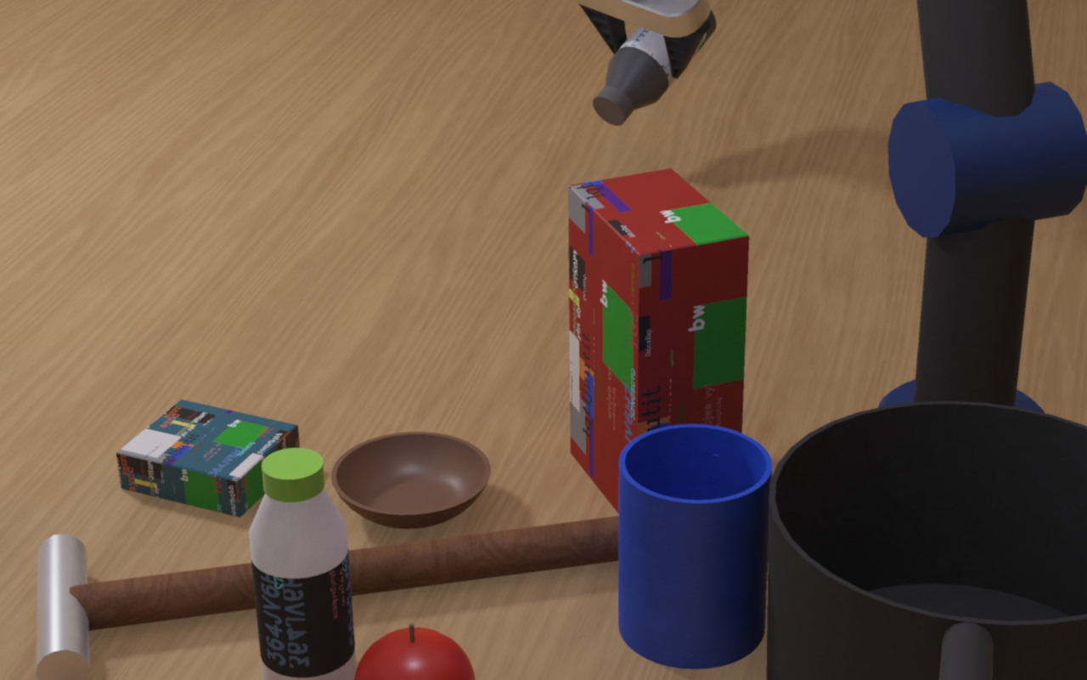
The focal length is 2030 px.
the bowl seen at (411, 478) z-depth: 121.4 cm
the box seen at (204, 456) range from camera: 119.7 cm
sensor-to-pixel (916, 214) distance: 114.1 cm
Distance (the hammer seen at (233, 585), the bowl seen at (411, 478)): 16.1 cm
